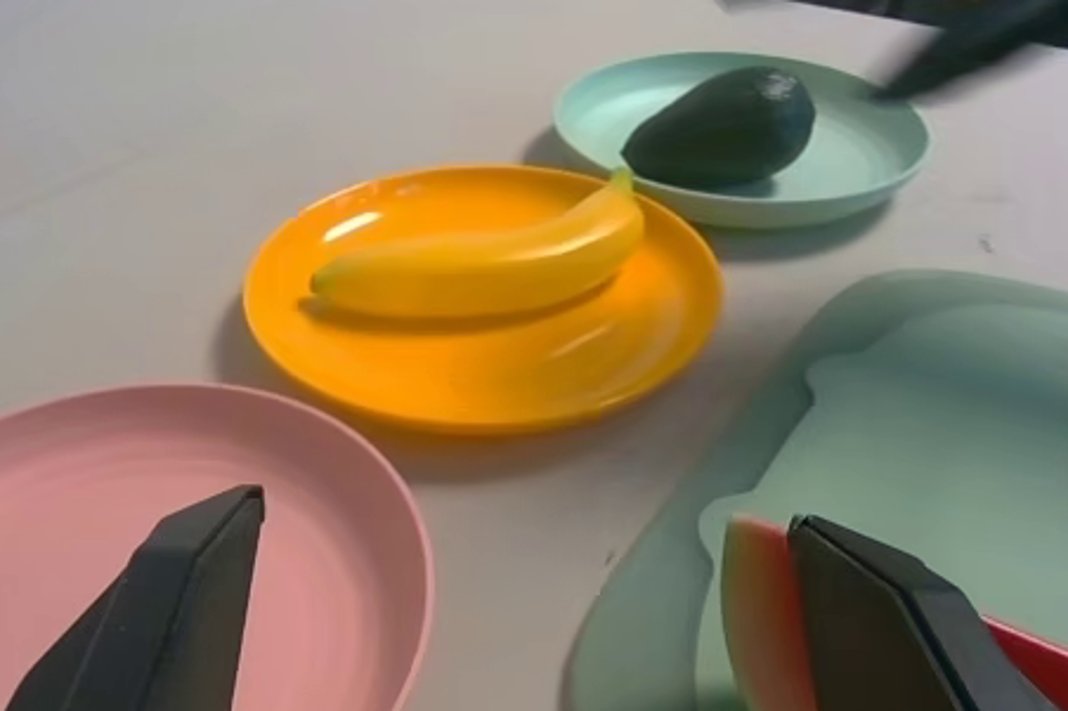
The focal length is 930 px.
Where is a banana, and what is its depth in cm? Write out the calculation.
Position in the image: (530, 268)
Edges: (351, 311), (642, 221)
Size in the image = √((642 − 351)² + (311 − 221)²) = 305 px
Real size ≈ 13.6 cm
Distance = focal length × real size / size in the image = 930 × 13.6 / 305 = 41.5 cm
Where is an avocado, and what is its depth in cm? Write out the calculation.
Position in the image: (740, 126)
Edges: (697, 87), (745, 182)
Size in the image = √((745 − 697)² + (182 − 87)²) = 106 px
Real size ≈ 5.2 cm
Distance = focal length × real size / size in the image = 930 × 5.2 / 106 = 45.6 cm
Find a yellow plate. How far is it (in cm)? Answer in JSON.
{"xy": [551, 369], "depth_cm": 36.9}
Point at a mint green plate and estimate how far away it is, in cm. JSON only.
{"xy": [865, 149], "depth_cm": 50.7}
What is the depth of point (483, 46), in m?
0.637
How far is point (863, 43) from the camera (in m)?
0.623
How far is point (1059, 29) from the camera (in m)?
0.267
